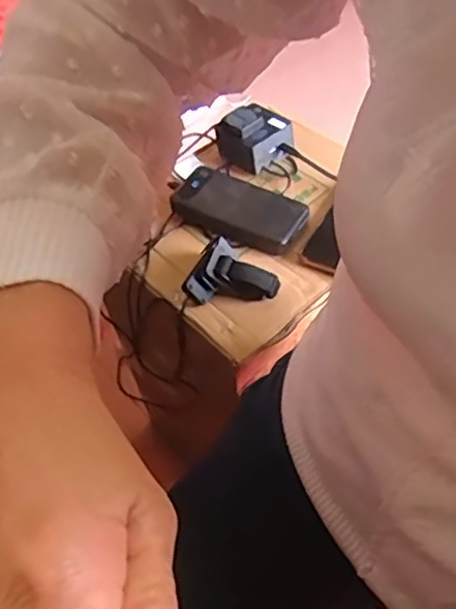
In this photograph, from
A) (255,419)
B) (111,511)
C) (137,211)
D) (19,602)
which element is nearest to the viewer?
(19,602)

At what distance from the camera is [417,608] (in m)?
0.32

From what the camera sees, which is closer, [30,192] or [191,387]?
[30,192]

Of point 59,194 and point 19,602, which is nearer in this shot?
point 19,602

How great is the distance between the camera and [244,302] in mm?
650

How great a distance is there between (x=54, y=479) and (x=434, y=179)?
154 millimetres

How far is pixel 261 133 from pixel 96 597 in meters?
0.66

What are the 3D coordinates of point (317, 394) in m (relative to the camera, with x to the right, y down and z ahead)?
(0.057, 0.057, 0.386)

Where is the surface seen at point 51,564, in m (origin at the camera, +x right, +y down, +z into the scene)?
(-0.042, 0.062, 0.148)

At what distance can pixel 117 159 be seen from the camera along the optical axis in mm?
270

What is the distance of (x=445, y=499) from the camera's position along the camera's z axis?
29.1 cm

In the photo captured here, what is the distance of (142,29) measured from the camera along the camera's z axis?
0.29 meters

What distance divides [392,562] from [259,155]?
1.813ft

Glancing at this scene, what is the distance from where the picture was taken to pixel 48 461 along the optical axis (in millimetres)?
177

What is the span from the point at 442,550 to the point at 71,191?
0.24m

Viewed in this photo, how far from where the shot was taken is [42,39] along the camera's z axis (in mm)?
286

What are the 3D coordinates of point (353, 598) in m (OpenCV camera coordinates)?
(0.095, 0.222, 0.458)

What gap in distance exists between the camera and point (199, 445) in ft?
2.57

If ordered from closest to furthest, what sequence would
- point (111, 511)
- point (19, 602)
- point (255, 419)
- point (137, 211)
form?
point (19, 602), point (111, 511), point (137, 211), point (255, 419)

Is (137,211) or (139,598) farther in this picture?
(137,211)

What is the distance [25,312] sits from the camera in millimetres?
220

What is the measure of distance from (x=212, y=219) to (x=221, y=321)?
125 mm

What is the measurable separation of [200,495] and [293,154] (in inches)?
18.83
